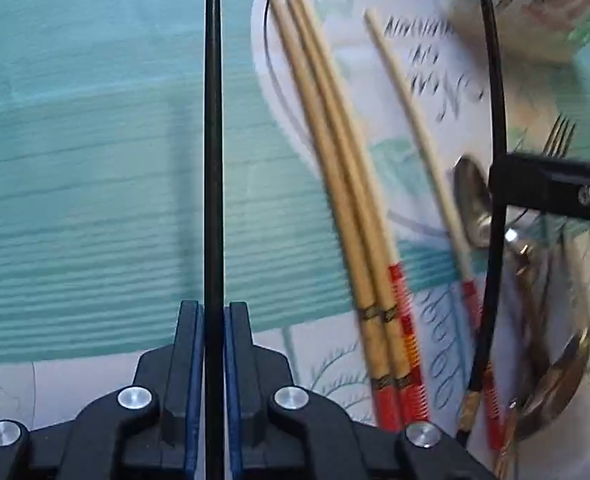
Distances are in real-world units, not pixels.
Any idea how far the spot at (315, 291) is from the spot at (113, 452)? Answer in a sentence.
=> Taking depth into account, the spot at (315, 291) and the spot at (113, 452) are 113 millimetres apart.
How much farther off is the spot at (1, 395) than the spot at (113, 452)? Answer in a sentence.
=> From the viewpoint, the spot at (1, 395) is farther than the spot at (113, 452) by approximately 66 millimetres.
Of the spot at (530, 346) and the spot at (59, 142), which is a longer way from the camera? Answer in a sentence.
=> In terms of distance to the camera, between the spot at (530, 346) and the spot at (59, 142) the larger belongs to the spot at (530, 346).
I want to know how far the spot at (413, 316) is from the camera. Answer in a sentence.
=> In camera coordinates, the spot at (413, 316) has a depth of 175 millimetres.
